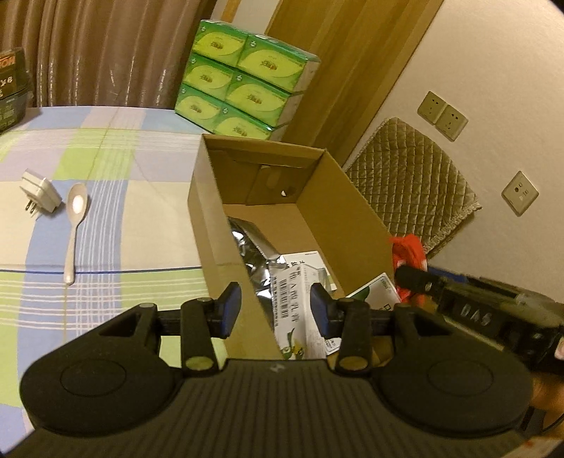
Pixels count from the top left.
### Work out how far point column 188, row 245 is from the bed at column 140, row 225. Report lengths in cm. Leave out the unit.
7.8

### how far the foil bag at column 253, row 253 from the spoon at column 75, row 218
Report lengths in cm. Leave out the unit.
26.5

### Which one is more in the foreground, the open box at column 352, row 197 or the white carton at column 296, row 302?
white carton

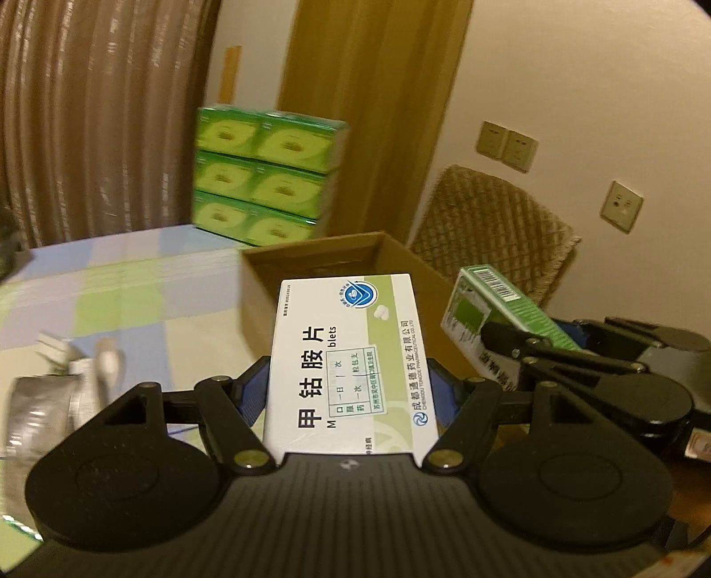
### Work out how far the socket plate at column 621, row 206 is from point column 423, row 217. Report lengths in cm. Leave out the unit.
55.0

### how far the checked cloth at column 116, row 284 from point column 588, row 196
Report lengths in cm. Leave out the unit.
95.9

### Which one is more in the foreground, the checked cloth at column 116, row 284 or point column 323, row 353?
point column 323, row 353

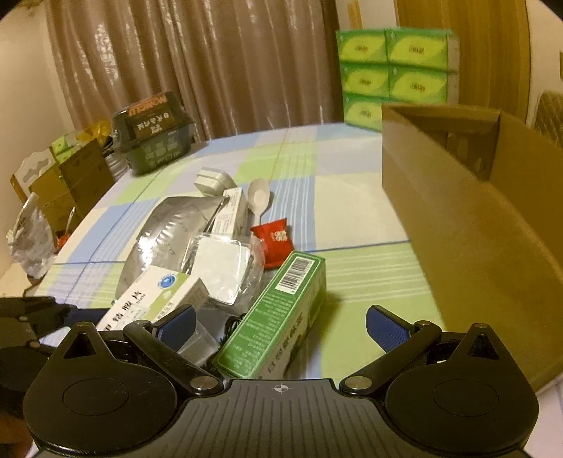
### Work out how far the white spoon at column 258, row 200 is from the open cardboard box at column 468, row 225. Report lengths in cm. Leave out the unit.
28.7

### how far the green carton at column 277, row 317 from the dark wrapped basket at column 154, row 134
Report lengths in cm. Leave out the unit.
54.8

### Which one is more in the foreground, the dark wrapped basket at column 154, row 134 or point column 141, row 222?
point column 141, row 222

